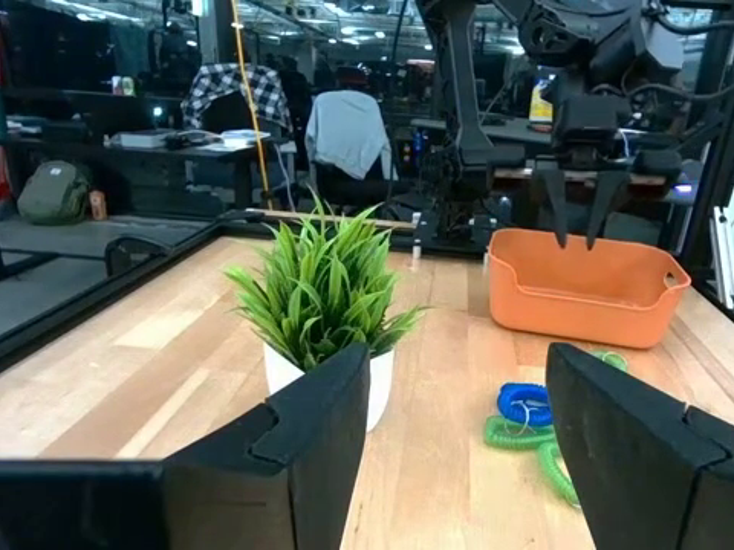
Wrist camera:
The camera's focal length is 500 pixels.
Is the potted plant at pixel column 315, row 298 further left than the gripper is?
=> Yes.
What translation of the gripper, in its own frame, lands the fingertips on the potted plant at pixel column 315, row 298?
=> Left by 70 mm, down by 54 mm, forward by 174 mm.
